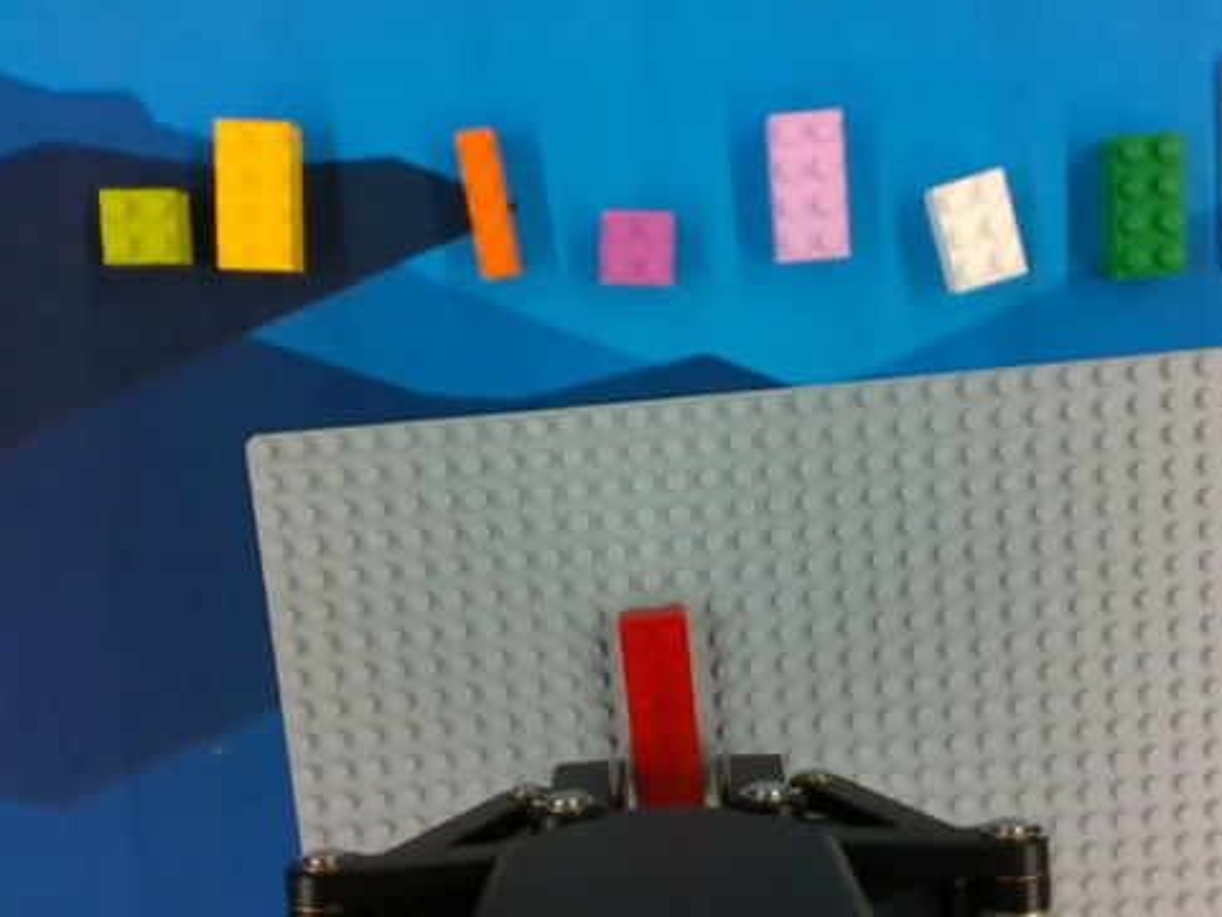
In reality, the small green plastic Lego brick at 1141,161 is 0.018 metres wide.
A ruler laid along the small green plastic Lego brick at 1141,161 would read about 0.031 metres.
